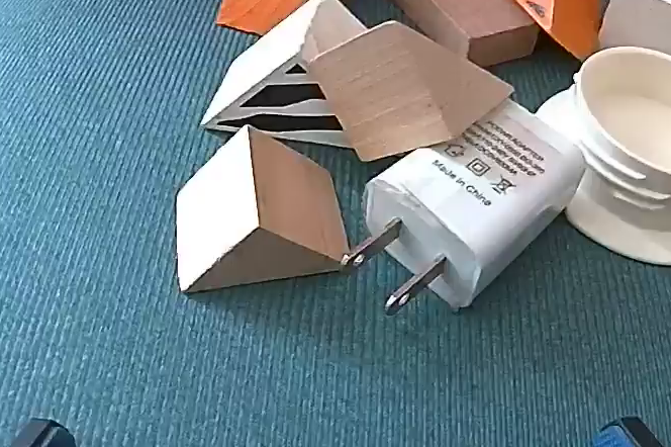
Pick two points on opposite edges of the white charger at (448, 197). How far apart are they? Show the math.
True size ≈ 3.0 cm
Edge pixels: (406, 155), (511, 260)
Apparent size = √((511 - 406)² + (260 - 155)²) = 148 px
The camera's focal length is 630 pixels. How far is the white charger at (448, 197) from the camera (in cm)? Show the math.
Distance from the camera = focal length × true size / apparent size = 630 × 3.0 / 148 = 12.8 cm
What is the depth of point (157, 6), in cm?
20.6
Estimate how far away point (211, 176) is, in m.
0.139
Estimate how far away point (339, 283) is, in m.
0.136
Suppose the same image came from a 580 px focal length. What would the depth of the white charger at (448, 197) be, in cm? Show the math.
Distance from the camera = focal length × true size / apparent size = 580 × 3.0 / 148 = 11.8 cm
